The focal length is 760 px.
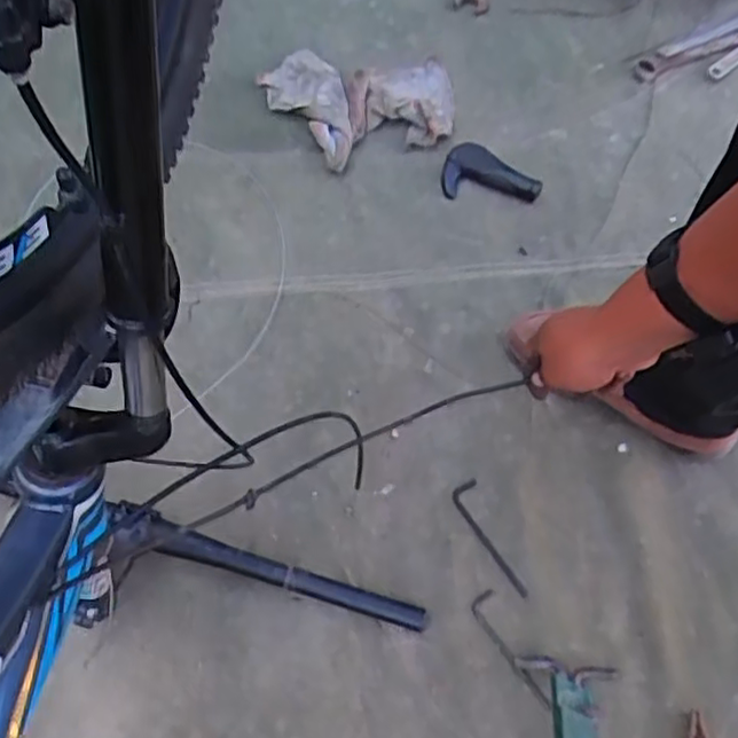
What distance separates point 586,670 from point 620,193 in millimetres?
561

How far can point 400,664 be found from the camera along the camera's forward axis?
686 mm

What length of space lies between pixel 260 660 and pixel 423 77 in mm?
727

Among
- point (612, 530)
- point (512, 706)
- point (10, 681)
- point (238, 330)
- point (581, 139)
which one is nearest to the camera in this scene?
point (10, 681)

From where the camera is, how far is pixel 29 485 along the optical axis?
0.49m

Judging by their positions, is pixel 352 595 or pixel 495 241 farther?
pixel 495 241

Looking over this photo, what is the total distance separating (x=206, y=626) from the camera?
67.5cm

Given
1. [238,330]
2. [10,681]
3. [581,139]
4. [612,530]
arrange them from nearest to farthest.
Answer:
[10,681], [612,530], [238,330], [581,139]

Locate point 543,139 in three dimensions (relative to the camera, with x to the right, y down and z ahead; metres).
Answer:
(0.220, -0.289, 0.956)

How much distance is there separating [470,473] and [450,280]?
0.769 feet

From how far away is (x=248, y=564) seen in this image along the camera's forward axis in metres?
0.72

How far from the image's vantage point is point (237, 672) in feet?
2.16

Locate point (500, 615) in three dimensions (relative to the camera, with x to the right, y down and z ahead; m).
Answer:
(0.124, 0.233, 0.719)

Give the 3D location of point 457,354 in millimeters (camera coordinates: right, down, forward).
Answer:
(99, -16, 845)

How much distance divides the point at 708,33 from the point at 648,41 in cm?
8.9

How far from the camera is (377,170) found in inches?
36.76

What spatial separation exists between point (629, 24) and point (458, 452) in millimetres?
678

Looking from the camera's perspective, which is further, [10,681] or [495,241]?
[495,241]

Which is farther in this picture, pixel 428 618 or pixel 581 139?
pixel 581 139

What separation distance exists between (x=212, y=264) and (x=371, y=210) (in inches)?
7.83

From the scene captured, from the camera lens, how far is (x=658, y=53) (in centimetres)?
104.2

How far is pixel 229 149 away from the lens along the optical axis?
3.313 feet

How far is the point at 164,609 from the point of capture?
0.68m
